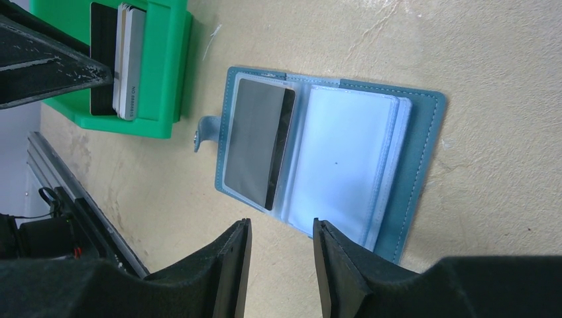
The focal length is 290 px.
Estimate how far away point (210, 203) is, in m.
0.262
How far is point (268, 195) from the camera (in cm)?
20.5
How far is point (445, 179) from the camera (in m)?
0.146
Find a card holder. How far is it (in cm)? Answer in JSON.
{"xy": [333, 147], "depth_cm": 17.2}
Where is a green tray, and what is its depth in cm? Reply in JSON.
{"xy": [65, 13], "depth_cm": 30.4}
